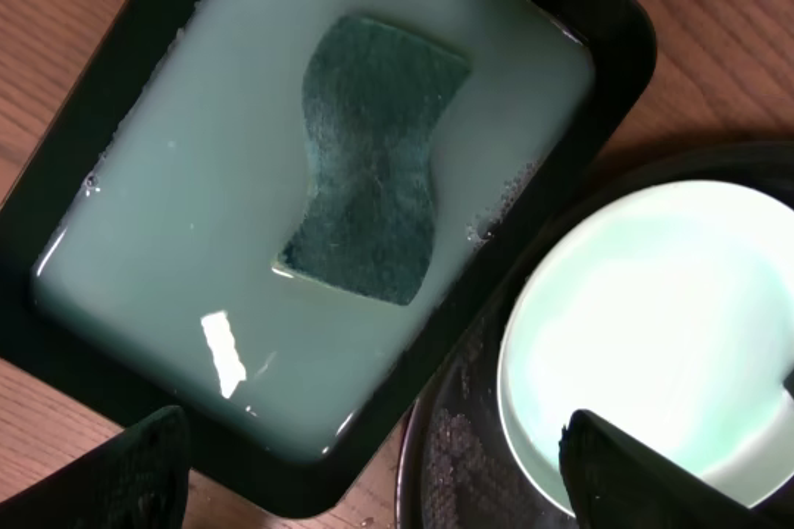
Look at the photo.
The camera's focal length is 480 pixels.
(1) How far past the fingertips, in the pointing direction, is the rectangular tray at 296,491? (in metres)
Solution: 0.096 metres more.
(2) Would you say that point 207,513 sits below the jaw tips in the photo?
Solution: Yes.
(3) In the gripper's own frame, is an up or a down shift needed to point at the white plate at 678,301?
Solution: It's down in the gripper's frame.
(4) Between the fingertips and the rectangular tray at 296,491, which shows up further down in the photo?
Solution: The rectangular tray at 296,491 is further down in the photo.
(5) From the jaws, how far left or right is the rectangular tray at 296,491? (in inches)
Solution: 1.6 inches to the left, approximately.
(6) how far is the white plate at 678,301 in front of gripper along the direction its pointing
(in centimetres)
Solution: Looks like 14.6 centimetres.
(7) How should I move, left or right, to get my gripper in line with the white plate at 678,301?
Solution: Hmm, right.
